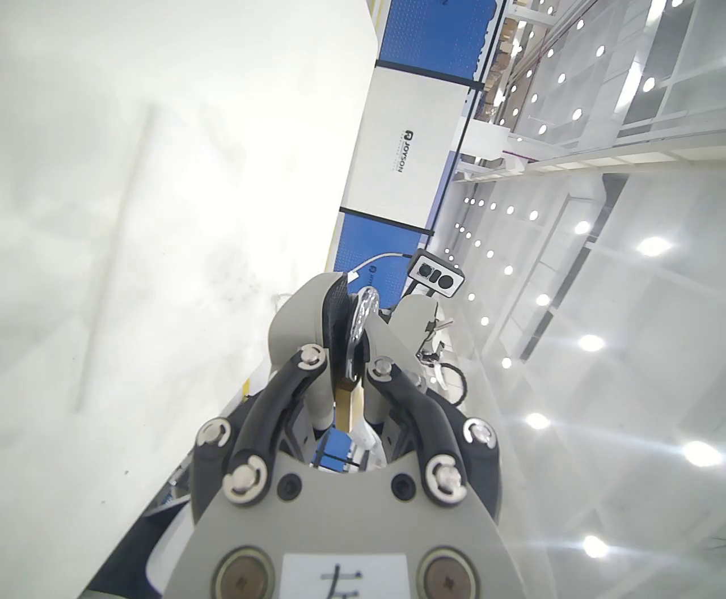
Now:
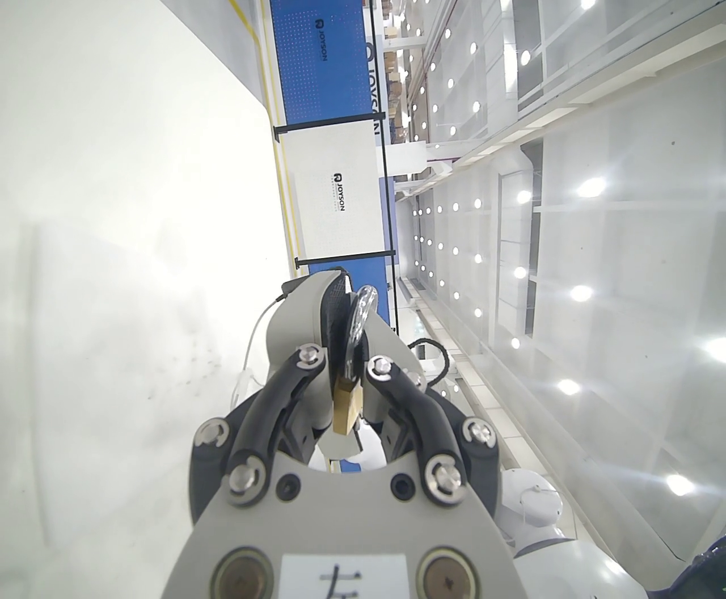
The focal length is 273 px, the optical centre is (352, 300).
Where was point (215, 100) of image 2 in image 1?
[340, 21]
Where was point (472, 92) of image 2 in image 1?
[579, 97]
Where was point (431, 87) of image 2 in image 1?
[540, 74]
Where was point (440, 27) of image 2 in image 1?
[575, 15]
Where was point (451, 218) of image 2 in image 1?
[500, 219]
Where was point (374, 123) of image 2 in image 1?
[469, 92]
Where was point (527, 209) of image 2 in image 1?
[580, 241]
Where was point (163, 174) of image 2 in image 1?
[273, 89]
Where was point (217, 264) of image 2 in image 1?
[285, 195]
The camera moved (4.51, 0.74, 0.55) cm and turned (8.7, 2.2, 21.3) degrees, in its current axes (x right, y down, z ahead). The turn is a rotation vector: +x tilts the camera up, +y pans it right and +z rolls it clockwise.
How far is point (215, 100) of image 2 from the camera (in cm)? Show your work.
Same point in image 1: (340, 21)
Lens distortion: too large to triangulate
Depth by eye: about 36.1 cm
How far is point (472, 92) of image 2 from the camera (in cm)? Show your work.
Same point in image 1: (579, 97)
Lens distortion: too large to triangulate
Depth by eye: about 450.8 cm
